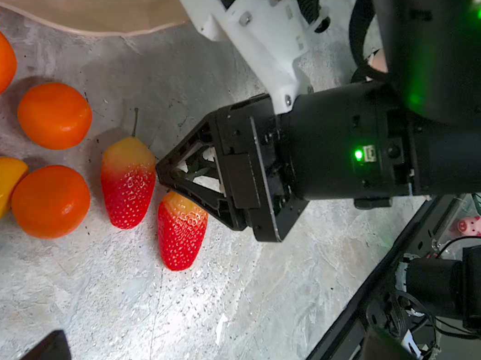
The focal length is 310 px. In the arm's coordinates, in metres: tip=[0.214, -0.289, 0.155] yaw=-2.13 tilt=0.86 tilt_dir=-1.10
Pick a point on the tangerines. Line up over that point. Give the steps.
Tangerines: pixel (51, 201)
Where the gripper would land: (104, 291)
Gap right in the image ≈ -0.042 m
Gap up in the image ≈ 0.053 m
Image right, in the arm's axes = (cos(yaw), sin(yaw)) = (cos(-2.13), sin(-2.13)) = (-0.531, -0.848)
Image up, in the arm's axes = (-sin(yaw), cos(yaw)) = (0.848, -0.531)
Move = gap right × image right + gap up × image up = -0.042 × (-0.531, -0.848) + 0.053 × (0.848, -0.531) = (0.067, 0.007) m
Target = tip + move = (0.214, -0.289) + (0.067, 0.007) = (0.281, -0.282) m
Length of the move = √(0.067² + 0.007²) = 0.067 m
Lined up before moving (within 0.02 m)? 0.067 ≥ 0.02, so no
